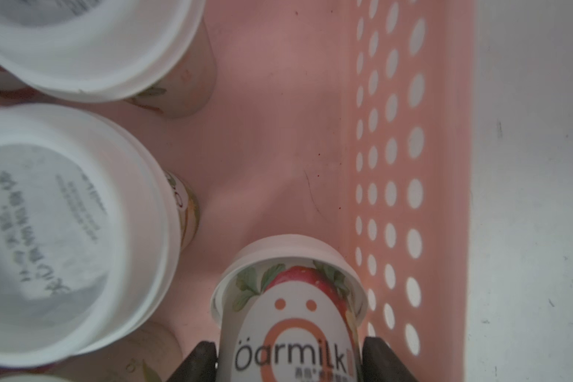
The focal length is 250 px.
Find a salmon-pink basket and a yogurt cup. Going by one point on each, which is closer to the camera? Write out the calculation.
Salmon-pink basket: at (323, 147), depth ≈ 14.7 cm
Yogurt cup: at (288, 302), depth ≈ 8.0 cm
Depths: 8.0 < 14.7
Closer to the camera: yogurt cup
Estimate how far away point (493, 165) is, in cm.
15.2
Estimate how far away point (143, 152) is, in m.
0.078
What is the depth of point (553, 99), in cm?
15.1
